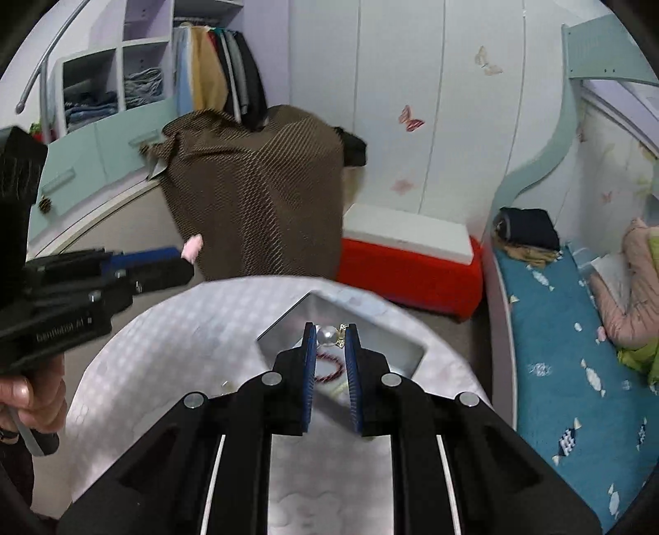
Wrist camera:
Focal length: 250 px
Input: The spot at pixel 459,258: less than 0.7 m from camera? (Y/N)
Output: N
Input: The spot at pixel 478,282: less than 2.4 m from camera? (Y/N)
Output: Y
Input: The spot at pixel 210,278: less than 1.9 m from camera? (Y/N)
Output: Y
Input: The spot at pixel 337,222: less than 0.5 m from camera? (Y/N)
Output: N
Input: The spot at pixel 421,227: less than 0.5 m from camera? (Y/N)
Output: N
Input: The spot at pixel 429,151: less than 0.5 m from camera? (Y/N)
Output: N
